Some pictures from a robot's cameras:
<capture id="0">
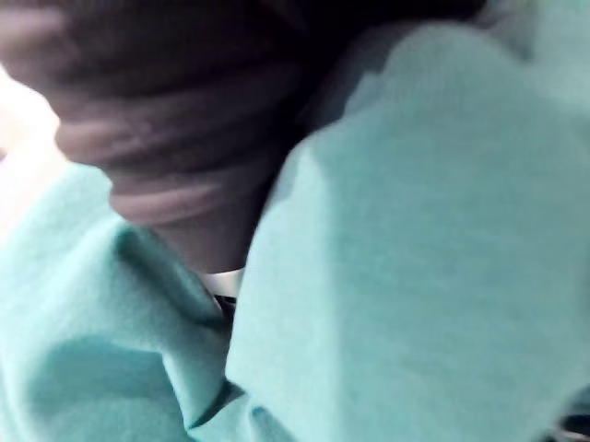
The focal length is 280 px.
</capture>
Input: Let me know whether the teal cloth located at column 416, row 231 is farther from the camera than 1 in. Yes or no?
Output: yes
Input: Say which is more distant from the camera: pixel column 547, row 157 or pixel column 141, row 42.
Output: pixel column 141, row 42
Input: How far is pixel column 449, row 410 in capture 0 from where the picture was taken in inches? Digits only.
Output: 2.1
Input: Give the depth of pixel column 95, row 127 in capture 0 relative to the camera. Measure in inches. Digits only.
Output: 2.9
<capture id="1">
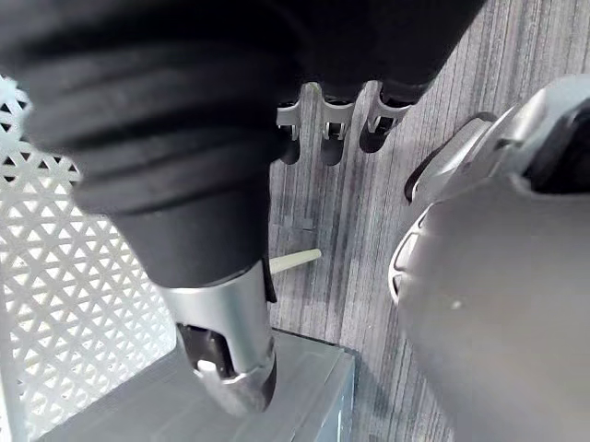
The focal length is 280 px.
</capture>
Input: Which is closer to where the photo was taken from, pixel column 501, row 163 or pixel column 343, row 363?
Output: pixel column 501, row 163
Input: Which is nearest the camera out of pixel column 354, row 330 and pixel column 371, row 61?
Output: pixel column 371, row 61
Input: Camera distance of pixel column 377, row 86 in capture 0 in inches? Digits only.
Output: 2.1
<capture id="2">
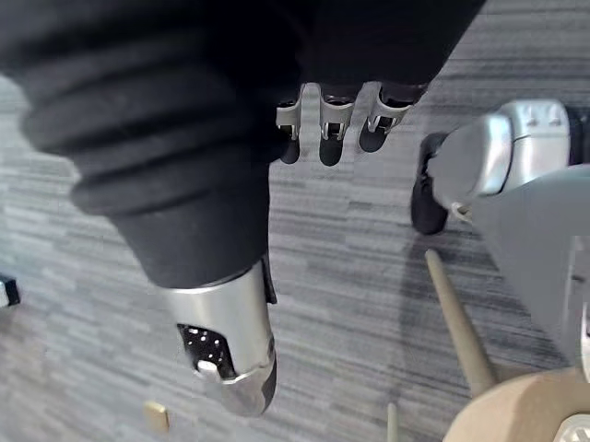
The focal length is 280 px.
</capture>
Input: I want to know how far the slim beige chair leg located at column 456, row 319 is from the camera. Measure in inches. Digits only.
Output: 12.7
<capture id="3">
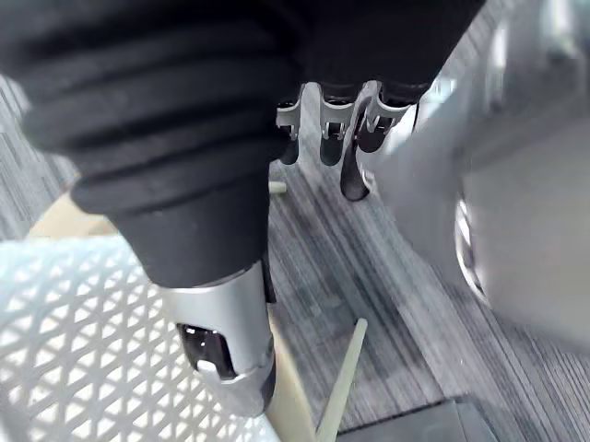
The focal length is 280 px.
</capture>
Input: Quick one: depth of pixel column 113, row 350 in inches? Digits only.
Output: 6.5
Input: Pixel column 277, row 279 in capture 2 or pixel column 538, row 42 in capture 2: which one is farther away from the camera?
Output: pixel column 277, row 279 in capture 2
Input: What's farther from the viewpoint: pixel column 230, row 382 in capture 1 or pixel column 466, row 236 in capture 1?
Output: pixel column 466, row 236 in capture 1
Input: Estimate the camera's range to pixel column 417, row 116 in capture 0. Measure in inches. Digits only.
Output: 2.0
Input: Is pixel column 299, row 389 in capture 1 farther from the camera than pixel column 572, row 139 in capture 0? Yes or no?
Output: yes
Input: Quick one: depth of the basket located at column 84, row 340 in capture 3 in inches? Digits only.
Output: 6.2
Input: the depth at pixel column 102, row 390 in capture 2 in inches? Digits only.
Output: 42.7
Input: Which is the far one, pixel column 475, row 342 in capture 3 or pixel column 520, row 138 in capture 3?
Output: pixel column 475, row 342 in capture 3
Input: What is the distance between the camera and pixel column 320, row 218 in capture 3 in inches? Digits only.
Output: 23.8
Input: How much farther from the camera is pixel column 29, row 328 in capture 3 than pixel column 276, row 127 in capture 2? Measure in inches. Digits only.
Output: 3.1
